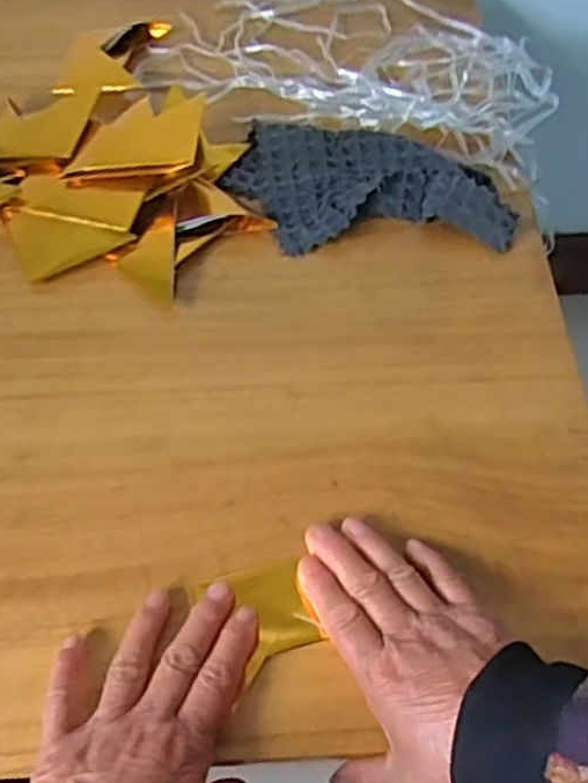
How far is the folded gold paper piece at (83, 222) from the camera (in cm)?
55.9
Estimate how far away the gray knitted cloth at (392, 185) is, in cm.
57.0
